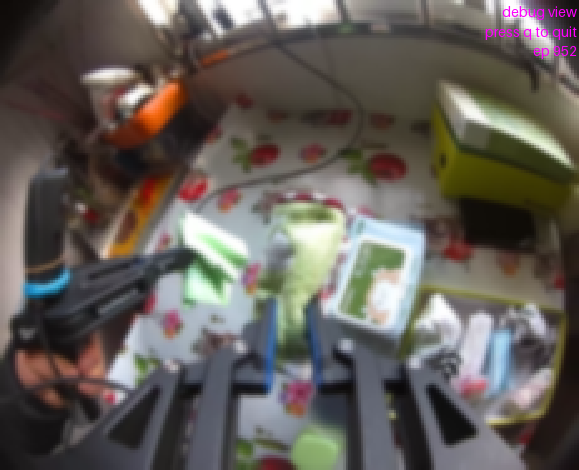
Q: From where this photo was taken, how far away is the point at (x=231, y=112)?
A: 17.0 inches
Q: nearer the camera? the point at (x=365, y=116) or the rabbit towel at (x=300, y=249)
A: the rabbit towel at (x=300, y=249)
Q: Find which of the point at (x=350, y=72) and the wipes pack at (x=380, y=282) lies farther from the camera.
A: the point at (x=350, y=72)
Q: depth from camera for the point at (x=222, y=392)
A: 2.2 inches
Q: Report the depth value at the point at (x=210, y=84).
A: 16.7 inches
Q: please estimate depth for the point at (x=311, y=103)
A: 16.7 inches
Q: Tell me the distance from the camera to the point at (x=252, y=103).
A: 18.1 inches
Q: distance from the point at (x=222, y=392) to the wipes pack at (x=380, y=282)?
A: 7.2 inches
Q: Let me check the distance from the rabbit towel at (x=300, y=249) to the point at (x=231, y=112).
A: 18.2 inches
